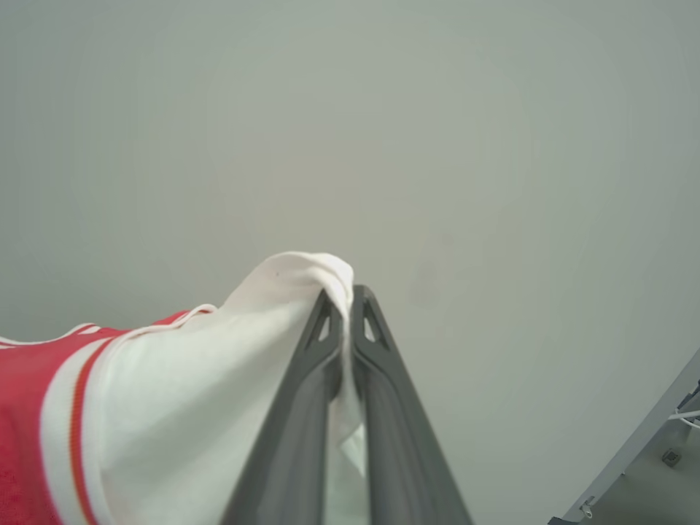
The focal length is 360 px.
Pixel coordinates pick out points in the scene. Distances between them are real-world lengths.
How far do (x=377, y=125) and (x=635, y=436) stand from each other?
449 mm

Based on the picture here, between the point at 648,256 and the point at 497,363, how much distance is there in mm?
177

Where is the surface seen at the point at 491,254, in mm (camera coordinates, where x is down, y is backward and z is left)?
(-8, -358, -139)

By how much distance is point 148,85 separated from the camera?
0.346m

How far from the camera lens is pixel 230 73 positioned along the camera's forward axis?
1.104 ft

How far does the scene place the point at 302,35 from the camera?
12.64 inches

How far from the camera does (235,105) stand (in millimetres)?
345

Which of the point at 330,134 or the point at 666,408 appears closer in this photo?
the point at 330,134

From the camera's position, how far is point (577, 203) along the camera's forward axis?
33.8 cm

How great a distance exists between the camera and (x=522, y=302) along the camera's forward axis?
36.7 cm

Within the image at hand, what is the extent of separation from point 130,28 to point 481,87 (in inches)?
13.37

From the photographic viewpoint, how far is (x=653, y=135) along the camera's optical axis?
1.034 ft

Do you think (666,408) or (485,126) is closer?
(485,126)

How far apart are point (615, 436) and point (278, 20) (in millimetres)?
561

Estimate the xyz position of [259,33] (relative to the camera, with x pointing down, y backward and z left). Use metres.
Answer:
(-0.213, -0.324, 0.084)

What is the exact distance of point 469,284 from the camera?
0.369 metres

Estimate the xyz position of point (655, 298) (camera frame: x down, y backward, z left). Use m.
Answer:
(0.036, -0.360, -0.304)

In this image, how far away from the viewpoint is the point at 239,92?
0.341 meters

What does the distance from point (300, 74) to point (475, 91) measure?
16.0cm

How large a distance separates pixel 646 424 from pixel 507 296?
227mm
